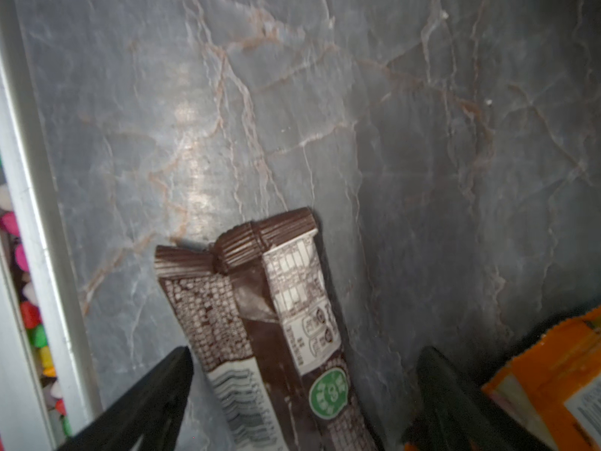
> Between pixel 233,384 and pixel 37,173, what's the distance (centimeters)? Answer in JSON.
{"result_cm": 10.2}
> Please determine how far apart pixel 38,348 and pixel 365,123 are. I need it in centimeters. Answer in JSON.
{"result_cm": 16.3}
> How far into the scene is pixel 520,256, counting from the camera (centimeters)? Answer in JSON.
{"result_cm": 10.5}
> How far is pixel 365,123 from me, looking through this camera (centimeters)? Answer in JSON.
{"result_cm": 9.4}
